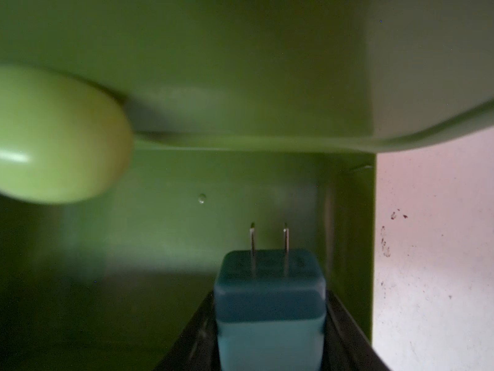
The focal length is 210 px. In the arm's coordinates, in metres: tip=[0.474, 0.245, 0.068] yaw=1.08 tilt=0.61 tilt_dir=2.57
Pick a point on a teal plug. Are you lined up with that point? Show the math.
Teal plug: pixel (269, 276)
Where the gripper would land if lowered straight down: (277, 304)
Offset right in the image ≈ -0.004 m
Offset up in the image ≈ 0.017 m
Image right, in the arm's axes = (cos(yaw), sin(yaw)) = (cos(1.08), sin(1.08)) = (0.471, 0.882)
Image up, in the arm's axes = (-sin(yaw), cos(yaw)) = (-0.882, 0.471)
Move = offset right × image right + offset up × image up = -0.004 × (0.471, 0.882) + 0.017 × (-0.882, 0.471) = (-0.017, 0.004) m
Target = tip + move = (0.474, 0.245) + (-0.017, 0.004) = (0.457, 0.249) m
Length of the move = √((-0.017)² + 0.004²) = 0.017 m
Lined up (within 0.02 m)? 0.017 < 0.02, so yes
